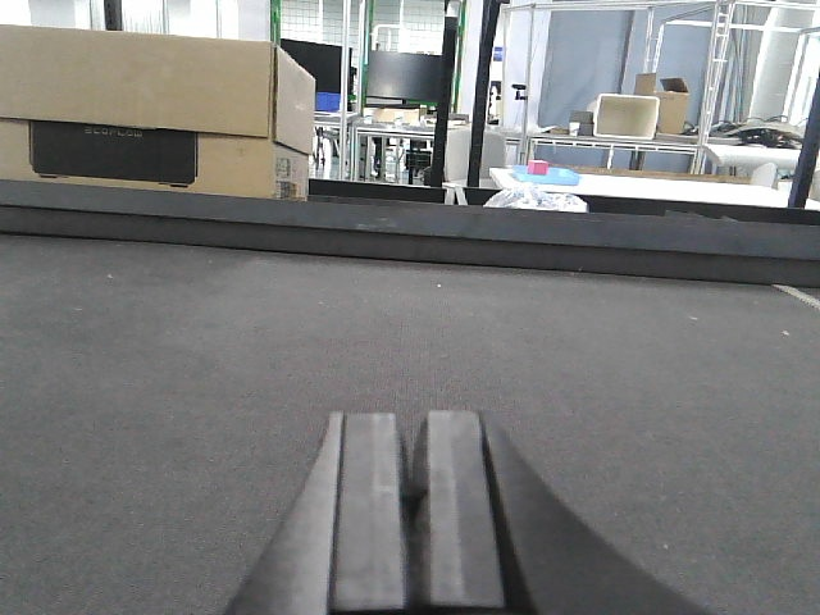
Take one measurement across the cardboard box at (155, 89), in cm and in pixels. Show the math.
True size ≈ 21.2 cm
Edge pixels: (149, 188), (159, 35)
Apparent size = √((159 - 149)² + (188 - 35)²) = 153 px
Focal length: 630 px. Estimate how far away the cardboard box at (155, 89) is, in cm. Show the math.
Distance from the camera = focal length × true size / apparent size = 630 × 21.2 / 153 = 87.3 cm
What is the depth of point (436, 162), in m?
1.831
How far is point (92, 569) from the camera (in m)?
0.320
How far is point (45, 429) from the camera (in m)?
0.439
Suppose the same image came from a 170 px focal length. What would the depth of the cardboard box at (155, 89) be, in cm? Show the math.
Distance from the camera = focal length × true size / apparent size = 170 × 21.2 / 153 = 23.6 cm
